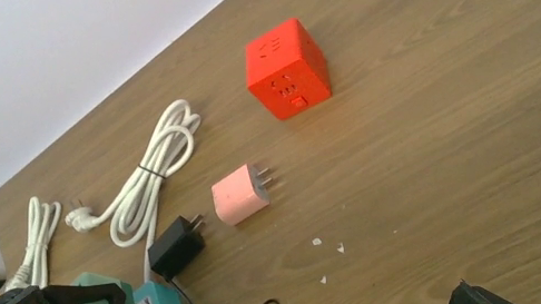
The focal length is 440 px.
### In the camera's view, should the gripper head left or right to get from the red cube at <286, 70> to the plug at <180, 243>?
left

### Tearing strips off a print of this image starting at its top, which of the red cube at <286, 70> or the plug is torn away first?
the red cube

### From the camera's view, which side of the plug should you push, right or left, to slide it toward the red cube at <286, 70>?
left

